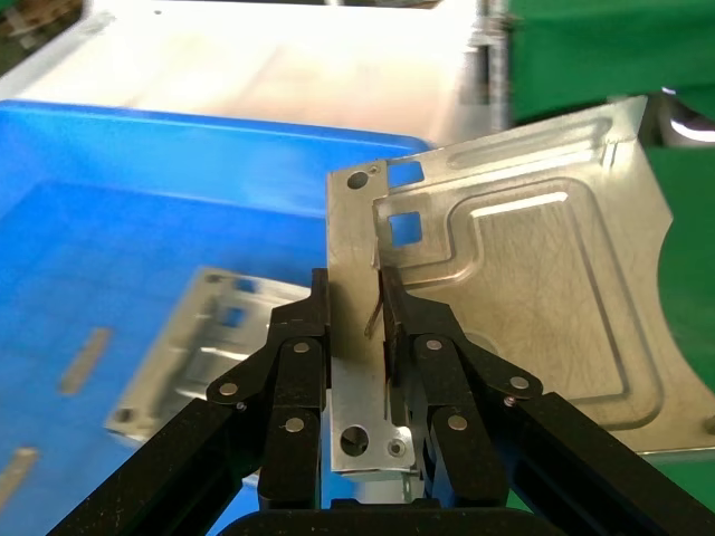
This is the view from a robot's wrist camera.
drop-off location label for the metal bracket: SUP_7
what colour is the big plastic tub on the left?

it's blue.

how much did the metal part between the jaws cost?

i can't tell its price from the photo.

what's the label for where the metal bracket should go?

the metal bracket should go to SUP_7.

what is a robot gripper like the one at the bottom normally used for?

it's normally used for grabbing, holding and moving objects.

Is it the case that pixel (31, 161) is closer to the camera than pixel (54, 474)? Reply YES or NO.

NO

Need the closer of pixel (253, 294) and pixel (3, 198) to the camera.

Going with pixel (253, 294).

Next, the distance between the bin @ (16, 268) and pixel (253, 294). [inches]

My estimate is 7.9in.

